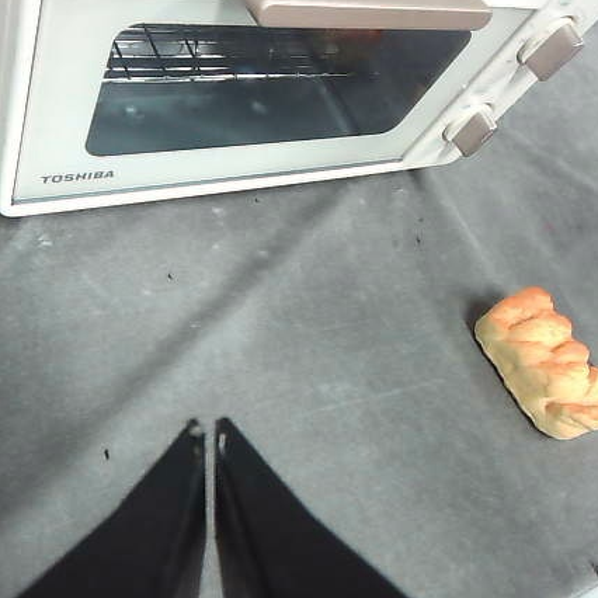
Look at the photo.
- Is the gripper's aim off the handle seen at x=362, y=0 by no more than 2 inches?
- No.
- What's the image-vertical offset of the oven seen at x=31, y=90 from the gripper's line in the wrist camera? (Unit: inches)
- 2.1 inches up.
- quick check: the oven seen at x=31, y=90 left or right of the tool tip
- Left.
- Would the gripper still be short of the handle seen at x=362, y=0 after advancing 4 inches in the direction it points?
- Yes.
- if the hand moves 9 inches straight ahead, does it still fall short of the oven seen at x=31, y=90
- No.
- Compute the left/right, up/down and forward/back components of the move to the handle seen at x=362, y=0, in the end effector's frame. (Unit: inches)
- 2.5 inches right / 3.5 inches up / 7.1 inches forward.
